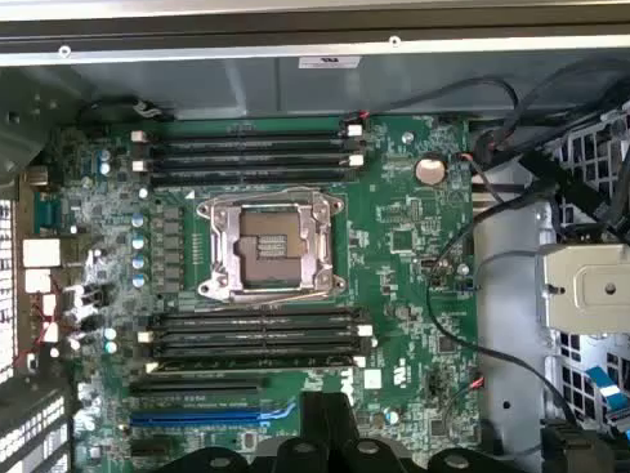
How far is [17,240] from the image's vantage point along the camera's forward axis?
314 mm

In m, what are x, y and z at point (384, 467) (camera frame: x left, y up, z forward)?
(-0.013, -0.044, 0.100)

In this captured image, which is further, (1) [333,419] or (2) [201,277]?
(2) [201,277]

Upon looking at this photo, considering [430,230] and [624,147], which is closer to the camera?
[624,147]

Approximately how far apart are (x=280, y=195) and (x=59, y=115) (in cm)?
15.3

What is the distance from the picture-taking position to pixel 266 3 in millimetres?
380

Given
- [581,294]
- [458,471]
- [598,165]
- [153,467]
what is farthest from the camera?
[153,467]

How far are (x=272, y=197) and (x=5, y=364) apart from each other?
0.20 m

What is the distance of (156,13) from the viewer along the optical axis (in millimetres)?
373

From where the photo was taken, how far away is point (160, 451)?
13.76 inches

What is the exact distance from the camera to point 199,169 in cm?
35.1

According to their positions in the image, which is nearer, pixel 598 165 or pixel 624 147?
pixel 624 147

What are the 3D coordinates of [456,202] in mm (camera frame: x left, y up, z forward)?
(-100, 24, 363)

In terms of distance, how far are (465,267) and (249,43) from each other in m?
0.23

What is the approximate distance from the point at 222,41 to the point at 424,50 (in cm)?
8.5

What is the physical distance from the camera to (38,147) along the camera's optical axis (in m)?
0.29

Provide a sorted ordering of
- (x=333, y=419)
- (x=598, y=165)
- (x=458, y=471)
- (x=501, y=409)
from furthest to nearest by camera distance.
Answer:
(x=501, y=409) → (x=598, y=165) → (x=333, y=419) → (x=458, y=471)

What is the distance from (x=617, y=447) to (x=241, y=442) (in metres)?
0.23

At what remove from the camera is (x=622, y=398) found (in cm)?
25.6

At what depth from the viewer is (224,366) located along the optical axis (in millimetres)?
341

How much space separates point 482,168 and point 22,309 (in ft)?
1.07

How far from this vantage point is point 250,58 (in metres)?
0.23

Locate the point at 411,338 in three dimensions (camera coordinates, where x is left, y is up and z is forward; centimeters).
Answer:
(-6.7, -7.1, 36.1)
